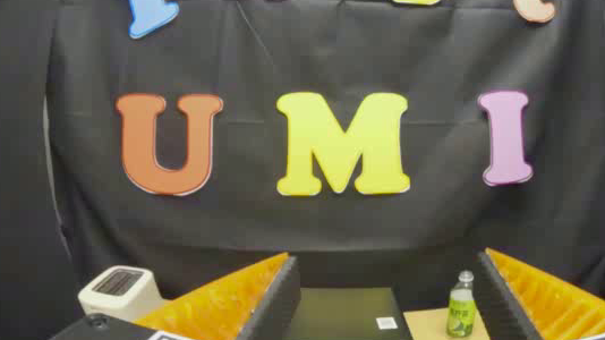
<question>Compare the depth of the point at (318,317) and the point at (423,73); which is closer to the camera?</question>
<answer>The point at (318,317)</answer>
<question>distance from the white appliance at (121,290) to the point at (231,188)?</question>
<answer>0.425 m</answer>
<question>Find which of the small green bottle at (460,307) and the point at (446,33) lies farther from the camera.</question>
<answer>The point at (446,33)</answer>
<question>In this picture, how far from the camera is the white appliance at (121,290)?</question>
<answer>0.677 m</answer>
